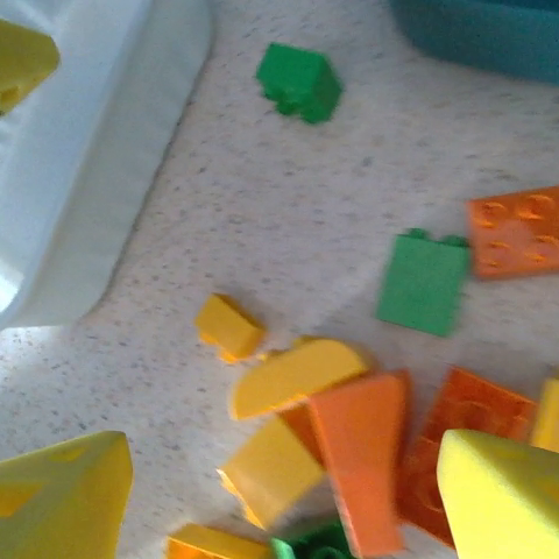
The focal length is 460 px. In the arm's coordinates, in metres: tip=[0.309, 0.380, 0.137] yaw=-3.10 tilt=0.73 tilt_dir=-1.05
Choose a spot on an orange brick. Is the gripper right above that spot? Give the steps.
Orange brick: pixel (362, 460)
Spot straight below the gripper: (372, 410)
Error right in the image ≈ -0.004 m
Error up in the image ≈ -0.019 m
Image right, in the arm's axes = (cos(yaw), sin(yaw)) = (cos(-3.10), sin(-3.10)) = (-0.999, -0.042)
Image up, in the arm's axes = (-sin(yaw), cos(yaw)) = (0.042, -0.999)
Move = error right × image right + error up × image up = -0.004 × (-0.999, -0.042) + (-0.019) × (0.042, -0.999) = (0.003, 0.019) m
Goal = tip + move = (0.309, 0.380) + (0.003, 0.019) = (0.312, 0.399) m
Length of the move = √(0.003² + 0.019²) = 0.019 m
Lined up (within 0.02 m)? 0.019 < 0.02, so yes
